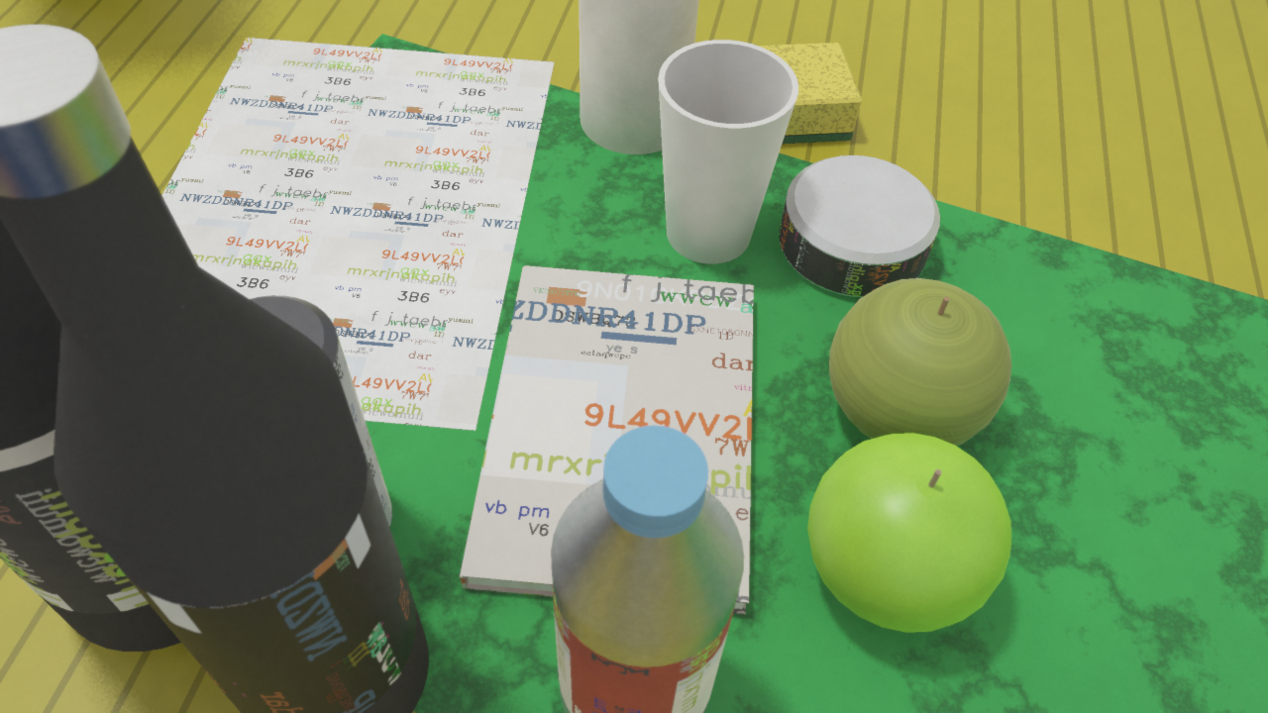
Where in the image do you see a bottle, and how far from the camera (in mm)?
[197,418], 239 mm

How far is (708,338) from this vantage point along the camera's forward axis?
0.522m

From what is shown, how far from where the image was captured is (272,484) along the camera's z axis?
257 mm

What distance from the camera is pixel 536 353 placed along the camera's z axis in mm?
513

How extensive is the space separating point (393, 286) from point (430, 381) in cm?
7.0

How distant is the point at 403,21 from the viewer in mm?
702

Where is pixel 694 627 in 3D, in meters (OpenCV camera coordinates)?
(0.019, 0.083, 0.311)

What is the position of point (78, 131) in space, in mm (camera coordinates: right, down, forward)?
(-102, -41, 185)

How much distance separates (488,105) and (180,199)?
7.65 inches

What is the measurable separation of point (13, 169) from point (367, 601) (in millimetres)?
186

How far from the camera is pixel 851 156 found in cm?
57.8

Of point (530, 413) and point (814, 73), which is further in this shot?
point (814, 73)

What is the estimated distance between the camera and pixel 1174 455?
19.82 inches

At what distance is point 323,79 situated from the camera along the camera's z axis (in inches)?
25.95

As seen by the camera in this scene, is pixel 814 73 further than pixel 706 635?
Yes

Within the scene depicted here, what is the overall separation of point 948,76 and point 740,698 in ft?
1.498

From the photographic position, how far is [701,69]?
53.0cm

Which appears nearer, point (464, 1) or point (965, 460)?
point (965, 460)
